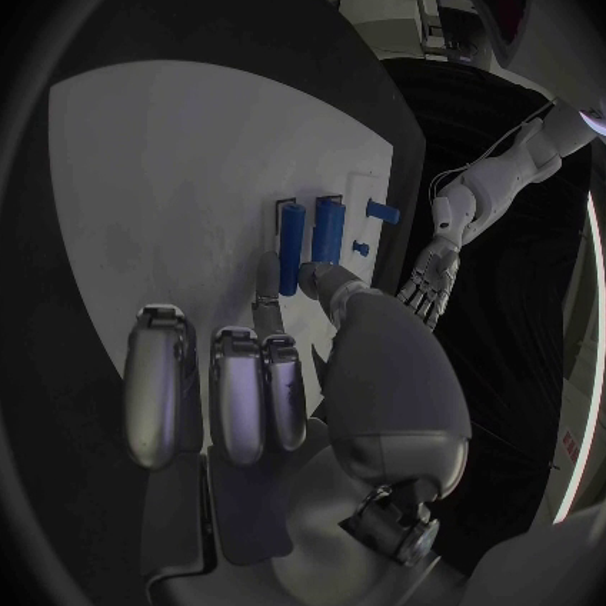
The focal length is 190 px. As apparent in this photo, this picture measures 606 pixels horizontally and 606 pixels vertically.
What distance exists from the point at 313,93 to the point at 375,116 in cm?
13.9

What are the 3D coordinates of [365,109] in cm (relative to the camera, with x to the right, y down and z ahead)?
(7.7, -19.5, 18.8)

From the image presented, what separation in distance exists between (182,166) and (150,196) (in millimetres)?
21

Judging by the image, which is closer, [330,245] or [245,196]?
[245,196]

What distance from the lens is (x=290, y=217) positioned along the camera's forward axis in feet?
0.398

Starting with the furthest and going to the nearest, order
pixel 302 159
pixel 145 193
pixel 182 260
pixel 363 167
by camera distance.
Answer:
pixel 363 167 > pixel 302 159 > pixel 182 260 > pixel 145 193

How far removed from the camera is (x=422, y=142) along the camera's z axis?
452 mm

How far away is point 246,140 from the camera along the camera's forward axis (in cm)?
10.3

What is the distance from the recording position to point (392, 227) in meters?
0.389

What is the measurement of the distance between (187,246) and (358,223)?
0.685 ft

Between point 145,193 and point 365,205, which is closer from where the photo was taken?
point 145,193

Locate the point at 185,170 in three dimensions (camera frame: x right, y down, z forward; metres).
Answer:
(-0.062, -0.056, 0.082)

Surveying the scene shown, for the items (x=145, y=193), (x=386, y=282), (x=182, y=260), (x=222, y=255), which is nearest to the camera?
(x=145, y=193)

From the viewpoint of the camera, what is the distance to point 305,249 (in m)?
0.161

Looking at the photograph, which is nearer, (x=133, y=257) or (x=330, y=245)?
(x=133, y=257)

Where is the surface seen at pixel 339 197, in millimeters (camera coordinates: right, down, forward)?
(33, -77, 165)

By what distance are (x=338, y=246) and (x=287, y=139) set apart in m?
0.082

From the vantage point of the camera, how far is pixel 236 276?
13.0 centimetres

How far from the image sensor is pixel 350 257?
0.256 metres

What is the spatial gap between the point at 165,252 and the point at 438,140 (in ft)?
4.908

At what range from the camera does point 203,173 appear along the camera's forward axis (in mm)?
90

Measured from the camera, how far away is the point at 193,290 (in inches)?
4.21

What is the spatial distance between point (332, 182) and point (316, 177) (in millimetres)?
26
